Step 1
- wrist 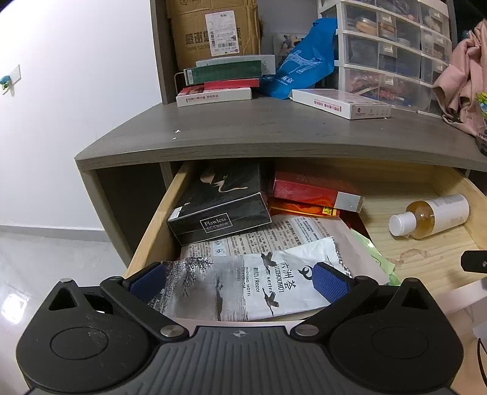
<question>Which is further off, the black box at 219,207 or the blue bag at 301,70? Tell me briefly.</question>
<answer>The blue bag is more distant.</answer>
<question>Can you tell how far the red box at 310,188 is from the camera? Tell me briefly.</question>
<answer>23.1 cm from the camera.</answer>
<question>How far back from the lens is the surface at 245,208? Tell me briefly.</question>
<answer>Around 19.6 cm.</answer>
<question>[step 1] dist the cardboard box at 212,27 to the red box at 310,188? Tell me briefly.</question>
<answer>roughly 50.9 cm</answer>
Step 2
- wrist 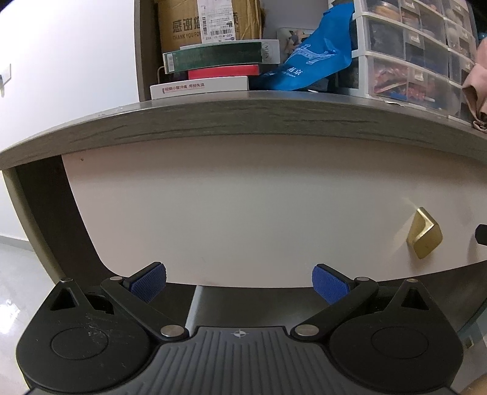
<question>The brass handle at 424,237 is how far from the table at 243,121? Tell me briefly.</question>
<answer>Somewhere around 13.9 cm.</answer>
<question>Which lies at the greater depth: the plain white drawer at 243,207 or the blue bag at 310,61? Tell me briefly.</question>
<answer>The more distant is the blue bag.</answer>
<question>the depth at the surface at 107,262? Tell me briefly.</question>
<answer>Roughly 17.5 cm.</answer>
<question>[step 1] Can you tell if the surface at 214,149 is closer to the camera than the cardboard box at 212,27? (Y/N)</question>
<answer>Y</answer>
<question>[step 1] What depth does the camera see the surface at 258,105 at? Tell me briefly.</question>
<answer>Approximately 39.8 cm.</answer>
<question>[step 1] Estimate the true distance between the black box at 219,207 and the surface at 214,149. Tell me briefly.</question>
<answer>They're about 7.6 cm apart.</answer>
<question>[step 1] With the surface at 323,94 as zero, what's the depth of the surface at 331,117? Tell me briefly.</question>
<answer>About -4.8 cm.</answer>
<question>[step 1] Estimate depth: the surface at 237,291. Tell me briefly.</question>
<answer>The depth is 14.8 cm.</answer>
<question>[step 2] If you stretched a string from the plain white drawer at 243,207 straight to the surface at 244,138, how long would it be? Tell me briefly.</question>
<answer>Around 4.2 cm, point to point.</answer>
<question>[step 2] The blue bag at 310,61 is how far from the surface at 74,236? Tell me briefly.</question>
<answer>Best guess: 49.9 cm.</answer>
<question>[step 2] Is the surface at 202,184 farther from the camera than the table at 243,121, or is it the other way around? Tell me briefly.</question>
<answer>The surface at 202,184 is the farther one.</answer>
